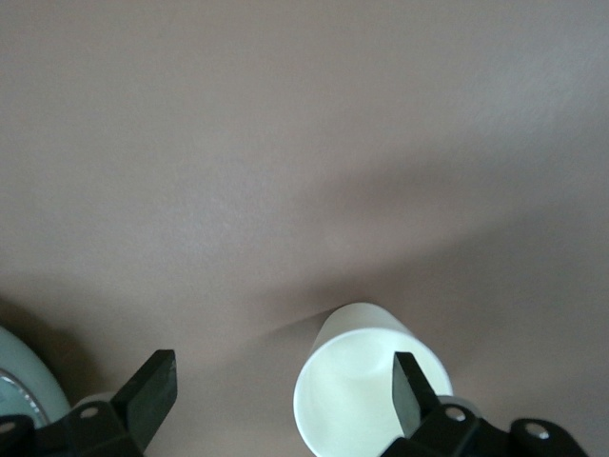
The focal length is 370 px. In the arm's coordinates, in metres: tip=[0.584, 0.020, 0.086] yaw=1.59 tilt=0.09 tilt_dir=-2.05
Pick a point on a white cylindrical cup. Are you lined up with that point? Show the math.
White cylindrical cup: pixel (345, 366)
Spot straight below the gripper: (303, 315)
Gap right in the image ≈ 0.029 m
Gap up in the image ≈ -0.037 m
Image right, in the arm's axes = (cos(yaw), sin(yaw)) = (cos(1.59), sin(1.59)) = (-0.019, 1.000)
Image up, in the arm's axes = (-sin(yaw), cos(yaw)) = (-1.000, -0.019)
Move = gap right × image right + gap up × image up = 0.029 × (-0.019, 1.000) + (-0.037) × (-1.000, -0.019) = (0.036, 0.030) m
New position = tip + move = (0.584, 0.020) + (0.036, 0.030) = (0.620, 0.050) m
Length of the move = √(0.036² + 0.030²) = 0.047 m
Lined up (within 0.02 m)? 0.047 ≥ 0.02, so no
